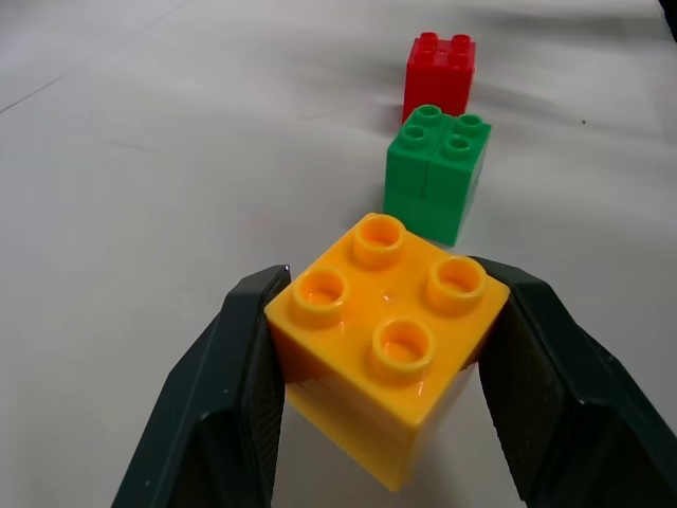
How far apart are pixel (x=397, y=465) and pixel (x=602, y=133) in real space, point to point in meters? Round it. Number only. 0.21
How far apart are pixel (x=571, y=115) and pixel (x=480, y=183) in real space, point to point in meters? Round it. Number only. 0.08
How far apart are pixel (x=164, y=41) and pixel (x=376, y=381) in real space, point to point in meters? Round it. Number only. 0.33
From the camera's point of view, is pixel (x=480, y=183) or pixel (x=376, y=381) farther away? pixel (x=480, y=183)
